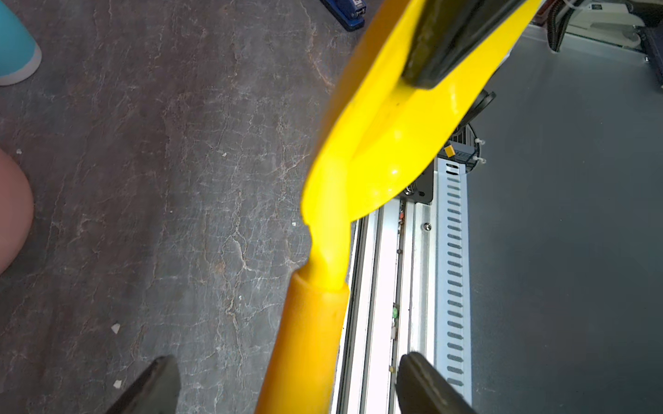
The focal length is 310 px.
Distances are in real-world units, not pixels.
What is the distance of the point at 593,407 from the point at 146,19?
74.0cm

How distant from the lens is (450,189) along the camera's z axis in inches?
17.64

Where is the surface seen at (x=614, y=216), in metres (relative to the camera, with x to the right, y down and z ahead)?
(0.386, 0.010, 0.495)

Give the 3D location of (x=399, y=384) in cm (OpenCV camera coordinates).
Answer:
(1.8, 4.7, 9.5)

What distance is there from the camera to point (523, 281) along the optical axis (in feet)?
1.400

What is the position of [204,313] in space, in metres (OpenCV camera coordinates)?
(-0.137, 0.106, 0.324)

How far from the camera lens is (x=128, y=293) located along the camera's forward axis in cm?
31.1

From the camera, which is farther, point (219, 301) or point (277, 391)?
point (219, 301)

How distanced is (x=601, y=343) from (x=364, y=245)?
0.964ft

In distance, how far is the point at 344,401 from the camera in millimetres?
332

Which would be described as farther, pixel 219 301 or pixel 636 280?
pixel 636 280

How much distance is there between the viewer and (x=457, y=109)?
0.354 ft

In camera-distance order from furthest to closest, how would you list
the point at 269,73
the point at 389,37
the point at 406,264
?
the point at 269,73 → the point at 406,264 → the point at 389,37

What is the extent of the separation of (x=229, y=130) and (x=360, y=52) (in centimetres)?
36.5

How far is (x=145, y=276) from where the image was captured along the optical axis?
32.1 cm

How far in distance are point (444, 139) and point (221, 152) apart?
0.338m

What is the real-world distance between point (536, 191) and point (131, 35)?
62.2 centimetres

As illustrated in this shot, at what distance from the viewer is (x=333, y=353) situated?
3.39 inches

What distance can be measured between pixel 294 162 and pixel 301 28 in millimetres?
235

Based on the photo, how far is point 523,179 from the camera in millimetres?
483

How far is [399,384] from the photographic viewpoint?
95 millimetres

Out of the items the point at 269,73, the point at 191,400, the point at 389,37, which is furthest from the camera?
the point at 269,73

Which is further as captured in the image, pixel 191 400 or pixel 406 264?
pixel 406 264
